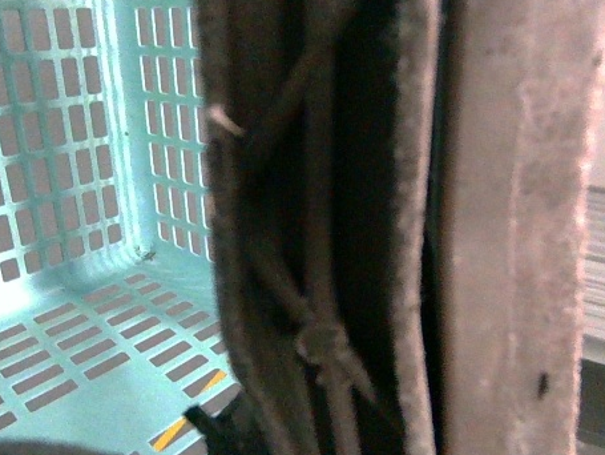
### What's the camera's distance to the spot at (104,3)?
Depth: 30.4 centimeters.

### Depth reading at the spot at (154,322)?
31.3 centimeters, roughly.

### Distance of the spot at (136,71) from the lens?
32.0 centimeters, roughly.

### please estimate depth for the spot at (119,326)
Around 31.1 centimeters.

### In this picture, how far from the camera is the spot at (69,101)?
The camera is 30.9 centimeters from the spot at (69,101).

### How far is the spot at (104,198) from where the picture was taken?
Close to 34.3 centimeters.

